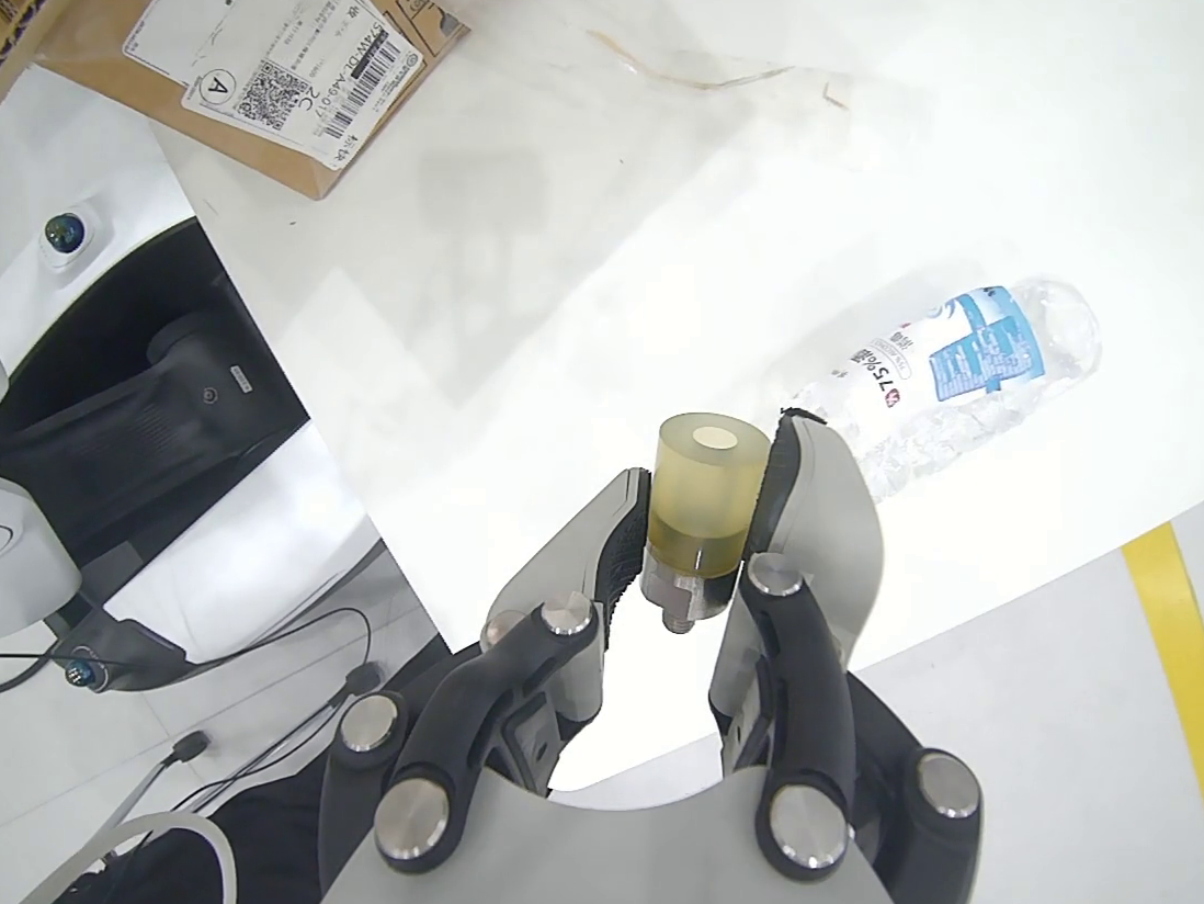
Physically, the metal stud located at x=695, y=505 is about 5 cm in length.
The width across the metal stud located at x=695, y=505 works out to 2 cm.
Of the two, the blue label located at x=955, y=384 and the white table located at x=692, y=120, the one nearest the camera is the blue label.
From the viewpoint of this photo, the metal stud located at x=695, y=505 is 11 cm away.
